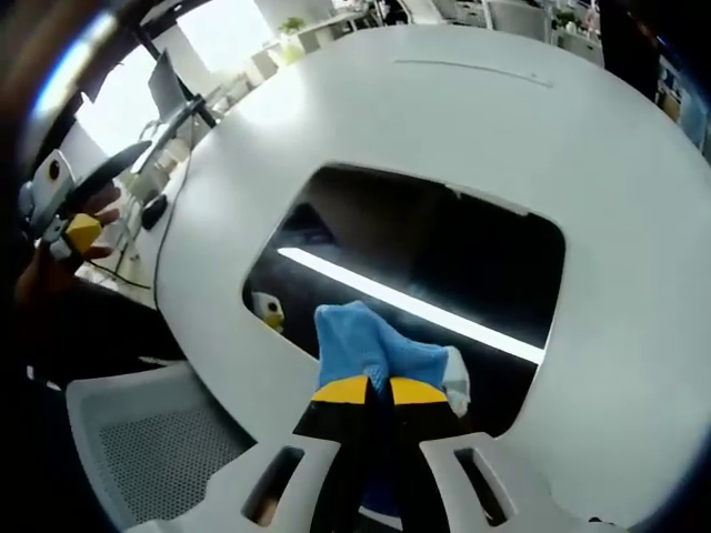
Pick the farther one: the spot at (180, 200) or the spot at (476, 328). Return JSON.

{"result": "spot at (180, 200)"}

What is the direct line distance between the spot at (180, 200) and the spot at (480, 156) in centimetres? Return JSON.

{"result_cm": 48.9}

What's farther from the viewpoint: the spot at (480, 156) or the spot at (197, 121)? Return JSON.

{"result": "spot at (197, 121)"}

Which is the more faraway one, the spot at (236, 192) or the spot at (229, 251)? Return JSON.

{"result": "spot at (236, 192)"}

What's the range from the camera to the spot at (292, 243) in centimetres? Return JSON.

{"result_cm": 19.0}

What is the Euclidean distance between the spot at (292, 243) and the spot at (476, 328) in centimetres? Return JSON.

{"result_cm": 15.4}

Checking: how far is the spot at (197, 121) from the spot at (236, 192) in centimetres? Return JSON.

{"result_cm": 91.7}

